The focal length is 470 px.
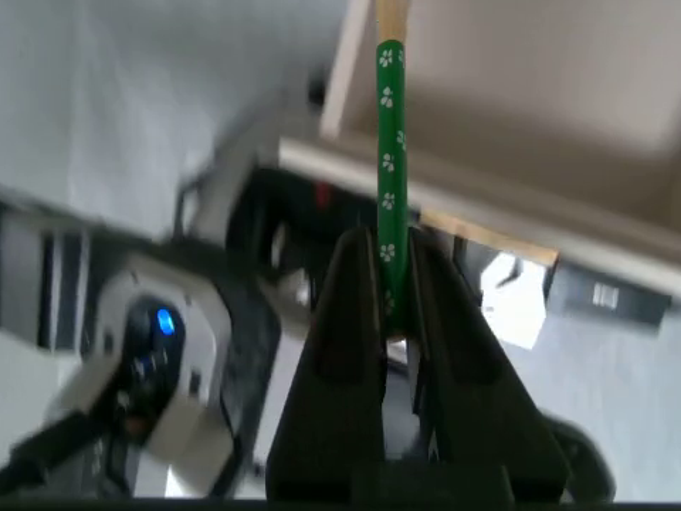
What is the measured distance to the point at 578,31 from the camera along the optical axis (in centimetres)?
46.1

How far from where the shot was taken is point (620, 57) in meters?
0.453

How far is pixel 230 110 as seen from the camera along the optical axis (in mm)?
1023

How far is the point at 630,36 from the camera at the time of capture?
0.445 meters

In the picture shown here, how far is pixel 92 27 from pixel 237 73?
0.397 meters

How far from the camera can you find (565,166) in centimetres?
49.9

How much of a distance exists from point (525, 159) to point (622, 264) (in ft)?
0.635

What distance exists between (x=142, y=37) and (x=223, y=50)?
0.215 meters

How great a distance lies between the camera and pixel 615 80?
18.14 inches

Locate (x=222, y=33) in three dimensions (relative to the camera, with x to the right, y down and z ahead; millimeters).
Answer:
(-247, -465, 971)

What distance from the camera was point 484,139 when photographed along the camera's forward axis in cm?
52.0

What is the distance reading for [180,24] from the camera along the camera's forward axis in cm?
99.9

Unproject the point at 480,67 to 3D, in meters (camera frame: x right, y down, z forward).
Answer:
(0.154, -0.207, 0.503)

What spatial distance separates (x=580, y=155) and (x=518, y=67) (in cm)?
11.6

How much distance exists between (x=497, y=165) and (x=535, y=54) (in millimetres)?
121

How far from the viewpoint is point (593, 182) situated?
493 millimetres

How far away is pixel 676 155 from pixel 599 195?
0.078 meters

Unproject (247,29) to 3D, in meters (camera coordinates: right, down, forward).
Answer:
(-0.188, -0.462, 0.944)
